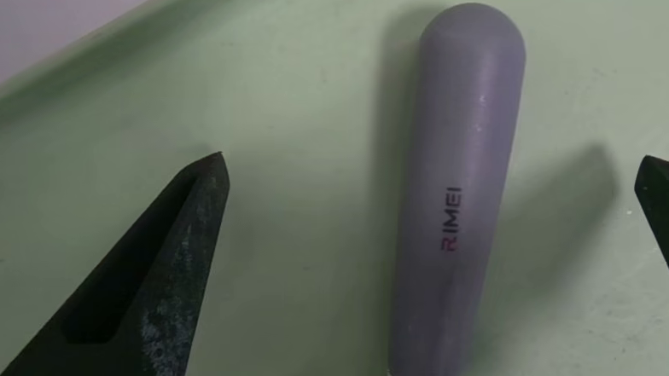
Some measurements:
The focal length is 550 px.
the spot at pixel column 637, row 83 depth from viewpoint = 13 centimeters
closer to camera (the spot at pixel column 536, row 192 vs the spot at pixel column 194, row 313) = The spot at pixel column 194, row 313
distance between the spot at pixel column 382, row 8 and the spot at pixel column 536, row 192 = 6 centimeters
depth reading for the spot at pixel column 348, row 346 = 14 centimeters
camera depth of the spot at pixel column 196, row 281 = 10 centimeters
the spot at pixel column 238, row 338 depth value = 14 centimeters
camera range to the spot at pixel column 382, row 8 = 13 centimeters
